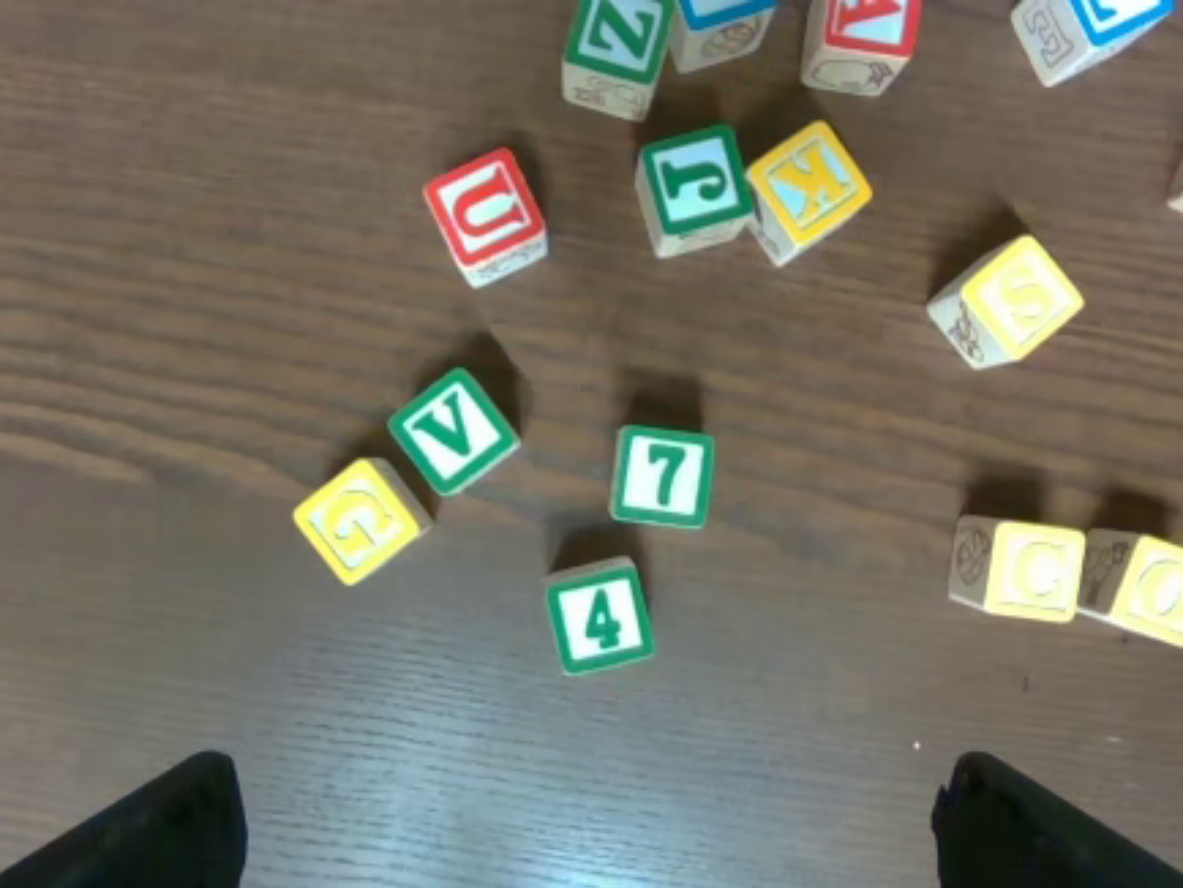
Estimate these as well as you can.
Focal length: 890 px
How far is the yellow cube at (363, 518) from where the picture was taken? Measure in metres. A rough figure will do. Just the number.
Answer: 0.28
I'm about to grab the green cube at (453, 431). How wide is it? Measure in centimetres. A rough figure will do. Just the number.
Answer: 3
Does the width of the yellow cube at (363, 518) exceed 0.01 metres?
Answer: Yes.
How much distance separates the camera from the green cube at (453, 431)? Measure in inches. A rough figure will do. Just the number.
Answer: 11
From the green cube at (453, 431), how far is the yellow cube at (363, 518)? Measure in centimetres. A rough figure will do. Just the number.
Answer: 4
